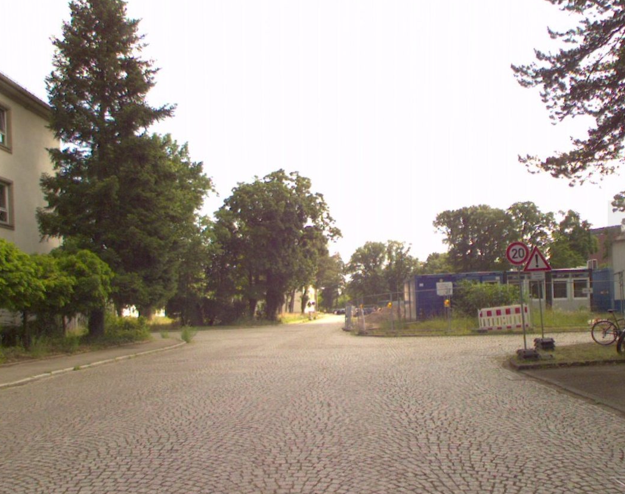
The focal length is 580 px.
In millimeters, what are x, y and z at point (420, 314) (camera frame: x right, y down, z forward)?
(6012, 3749, 31602)

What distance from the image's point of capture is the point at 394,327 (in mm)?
31287

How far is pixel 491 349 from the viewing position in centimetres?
1799

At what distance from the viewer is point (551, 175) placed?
18934 mm

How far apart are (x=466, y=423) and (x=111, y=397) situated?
6607 millimetres

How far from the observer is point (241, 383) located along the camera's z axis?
11.5 meters

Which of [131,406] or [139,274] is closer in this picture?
[131,406]

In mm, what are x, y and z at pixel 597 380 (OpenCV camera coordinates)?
(5414, 2520, 10630)

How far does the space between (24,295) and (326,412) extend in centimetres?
1456

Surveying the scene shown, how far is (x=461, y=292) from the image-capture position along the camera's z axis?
101ft

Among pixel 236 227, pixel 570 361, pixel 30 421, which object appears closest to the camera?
pixel 30 421

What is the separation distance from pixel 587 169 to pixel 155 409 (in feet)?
50.0

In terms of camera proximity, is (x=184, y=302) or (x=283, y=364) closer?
(x=283, y=364)

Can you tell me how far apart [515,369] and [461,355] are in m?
3.36

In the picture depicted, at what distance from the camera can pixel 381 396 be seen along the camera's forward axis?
371 inches

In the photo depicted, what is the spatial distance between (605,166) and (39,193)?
84.3 feet

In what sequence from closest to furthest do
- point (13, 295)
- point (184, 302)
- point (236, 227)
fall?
point (13, 295)
point (184, 302)
point (236, 227)

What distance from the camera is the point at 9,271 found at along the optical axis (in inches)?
721

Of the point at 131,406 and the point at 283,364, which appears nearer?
the point at 131,406

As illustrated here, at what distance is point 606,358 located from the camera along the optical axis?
1325 cm

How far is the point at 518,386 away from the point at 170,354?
14664 mm

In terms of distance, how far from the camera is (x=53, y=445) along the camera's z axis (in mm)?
6497

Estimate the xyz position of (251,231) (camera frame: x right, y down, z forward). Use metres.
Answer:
(-6.85, -1.61, 66.88)
